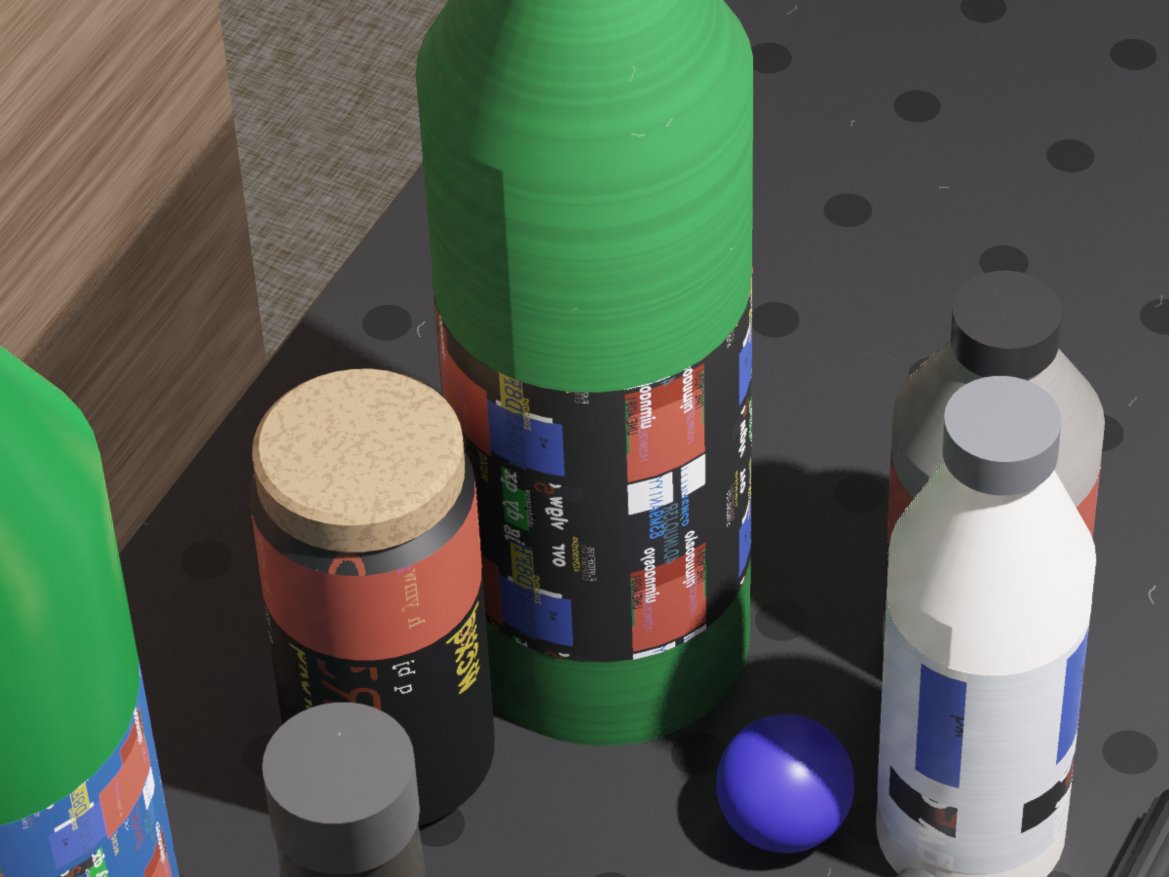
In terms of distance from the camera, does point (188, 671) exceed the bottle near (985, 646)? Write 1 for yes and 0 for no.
1
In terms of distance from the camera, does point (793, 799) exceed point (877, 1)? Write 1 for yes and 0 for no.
0
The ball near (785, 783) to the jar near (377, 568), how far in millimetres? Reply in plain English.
Best guess: 140 mm.
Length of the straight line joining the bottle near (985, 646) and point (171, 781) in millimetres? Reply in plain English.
Roughly 264 mm.
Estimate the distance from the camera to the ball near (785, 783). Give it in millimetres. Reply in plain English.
The ball near (785, 783) sits about 1065 mm away.
